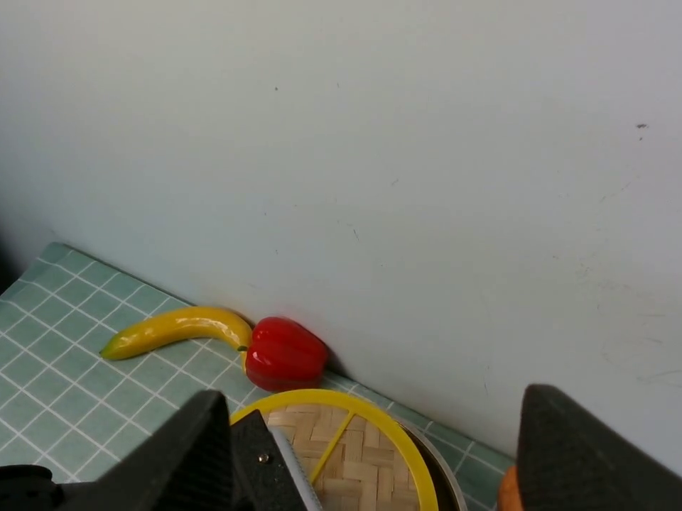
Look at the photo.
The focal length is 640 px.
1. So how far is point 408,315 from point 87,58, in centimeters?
The real-world distance between point 408,315 and point 87,58 is approximately 39.7 cm.
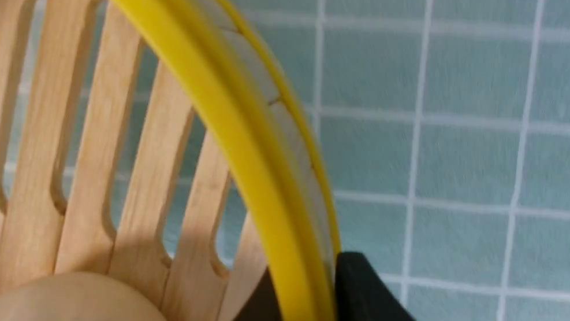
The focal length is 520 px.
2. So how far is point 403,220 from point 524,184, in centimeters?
The real-world distance between point 403,220 and point 524,184 is approximately 5.7 cm.
